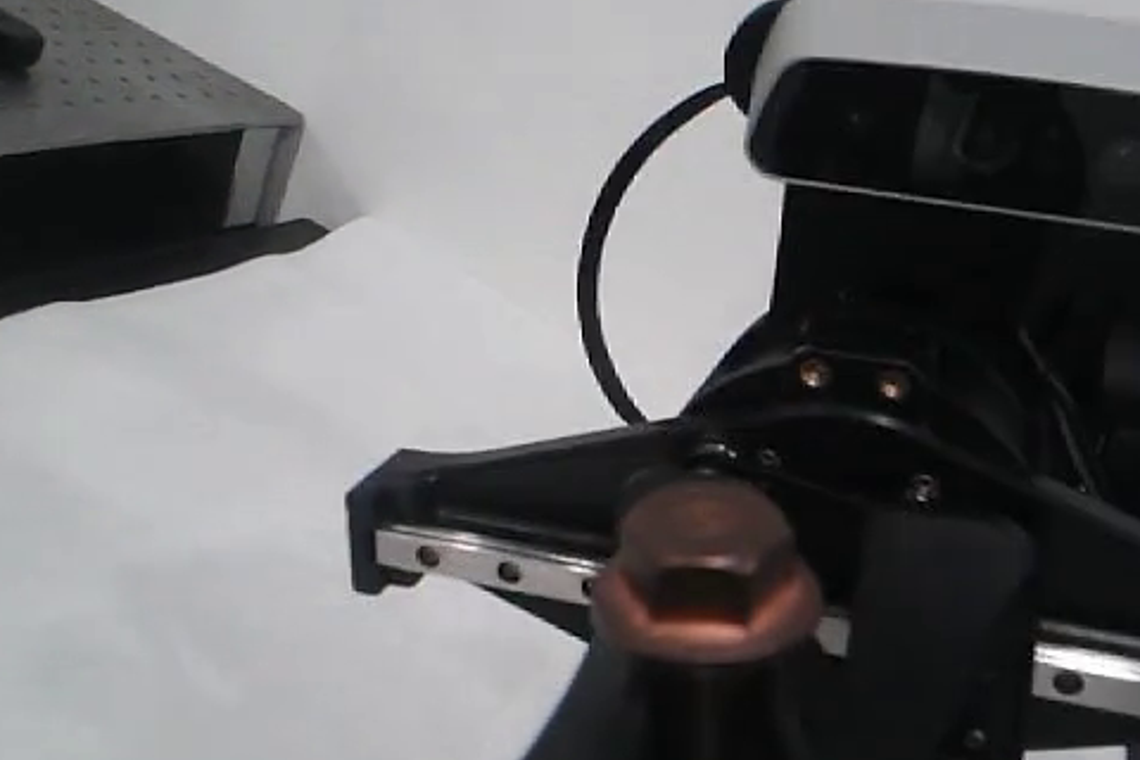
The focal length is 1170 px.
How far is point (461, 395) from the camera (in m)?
0.69
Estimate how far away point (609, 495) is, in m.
0.19
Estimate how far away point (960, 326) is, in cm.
20.7
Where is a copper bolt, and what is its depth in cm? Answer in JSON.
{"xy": [704, 583], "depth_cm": 10.2}
